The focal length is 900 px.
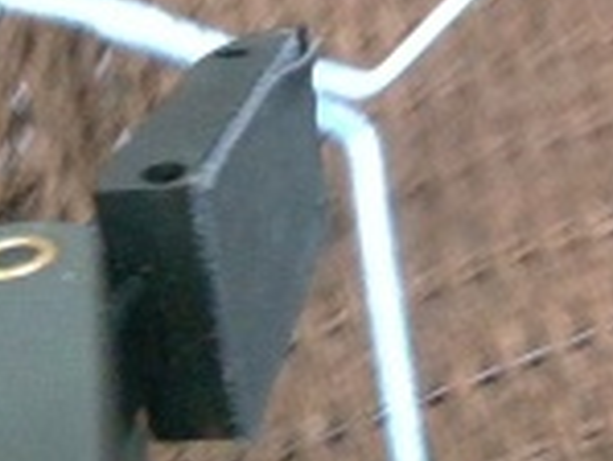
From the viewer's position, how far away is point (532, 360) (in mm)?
207

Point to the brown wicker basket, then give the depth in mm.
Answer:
(565, 306), 210 mm

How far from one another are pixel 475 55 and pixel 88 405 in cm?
19.5

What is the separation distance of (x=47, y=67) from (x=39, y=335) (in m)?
0.166

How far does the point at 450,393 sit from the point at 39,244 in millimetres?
141

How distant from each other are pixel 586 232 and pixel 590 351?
0.100 ft

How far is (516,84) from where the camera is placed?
0.236 metres

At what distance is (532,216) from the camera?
0.220 meters

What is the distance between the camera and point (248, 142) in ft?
0.299

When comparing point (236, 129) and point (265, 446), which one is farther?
point (265, 446)

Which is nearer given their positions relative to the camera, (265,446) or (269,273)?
(269,273)

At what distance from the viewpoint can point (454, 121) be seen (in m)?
0.235

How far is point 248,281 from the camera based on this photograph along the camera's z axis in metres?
0.092

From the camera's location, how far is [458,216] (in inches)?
8.82

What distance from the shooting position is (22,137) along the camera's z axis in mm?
195

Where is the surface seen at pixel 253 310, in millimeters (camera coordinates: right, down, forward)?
(-5, 8, 92)

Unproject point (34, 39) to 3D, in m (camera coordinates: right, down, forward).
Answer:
(-0.061, -0.045, 0.225)

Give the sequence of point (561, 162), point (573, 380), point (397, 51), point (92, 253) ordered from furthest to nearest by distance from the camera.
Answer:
point (397, 51)
point (561, 162)
point (573, 380)
point (92, 253)
